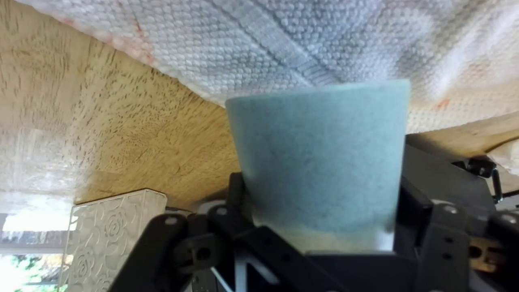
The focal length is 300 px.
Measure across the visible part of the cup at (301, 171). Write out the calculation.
Physical size ≈ 7.1 cm
Edges: (242, 176), (401, 164)
Size in pixels = sqrt((401 - 242)^2 + (176 - 164)^2) = 159 px
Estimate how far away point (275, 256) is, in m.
0.086
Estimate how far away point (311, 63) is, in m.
0.185
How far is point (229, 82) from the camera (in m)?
0.198
